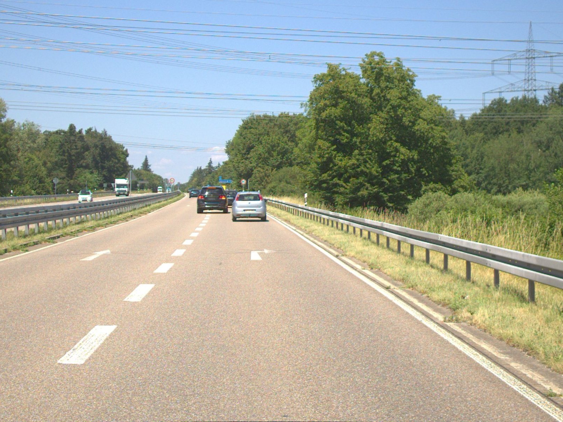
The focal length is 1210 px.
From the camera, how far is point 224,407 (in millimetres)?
8519

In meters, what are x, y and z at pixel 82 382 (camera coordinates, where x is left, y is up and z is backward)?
(1.57, -1.35, -9.53)

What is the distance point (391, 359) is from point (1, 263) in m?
15.8

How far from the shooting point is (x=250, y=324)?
540 inches

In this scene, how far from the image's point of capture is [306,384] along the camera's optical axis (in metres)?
9.47

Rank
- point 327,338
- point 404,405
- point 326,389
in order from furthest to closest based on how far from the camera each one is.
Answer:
1. point 327,338
2. point 326,389
3. point 404,405

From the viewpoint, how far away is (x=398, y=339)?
40.9ft

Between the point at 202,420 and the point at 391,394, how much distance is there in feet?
5.71

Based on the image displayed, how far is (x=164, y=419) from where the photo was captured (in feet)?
26.4

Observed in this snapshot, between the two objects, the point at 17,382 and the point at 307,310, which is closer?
the point at 17,382

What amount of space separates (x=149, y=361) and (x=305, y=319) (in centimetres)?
374

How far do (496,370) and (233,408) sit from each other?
110 inches

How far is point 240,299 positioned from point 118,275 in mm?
5263

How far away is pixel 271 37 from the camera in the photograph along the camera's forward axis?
2273 inches

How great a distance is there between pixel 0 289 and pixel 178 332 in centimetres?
630

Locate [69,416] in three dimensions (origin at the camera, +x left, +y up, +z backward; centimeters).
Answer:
(143, -138, -812)

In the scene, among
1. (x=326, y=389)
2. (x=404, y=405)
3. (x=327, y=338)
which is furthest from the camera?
(x=327, y=338)

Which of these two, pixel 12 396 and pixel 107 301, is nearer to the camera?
pixel 12 396

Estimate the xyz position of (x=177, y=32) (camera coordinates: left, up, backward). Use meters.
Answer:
(4.89, 8.36, -56.74)

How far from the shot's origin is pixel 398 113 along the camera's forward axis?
77.6 metres

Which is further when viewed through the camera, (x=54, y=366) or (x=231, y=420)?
(x=54, y=366)

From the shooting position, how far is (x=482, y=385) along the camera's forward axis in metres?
9.47

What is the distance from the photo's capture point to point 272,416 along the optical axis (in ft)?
26.9
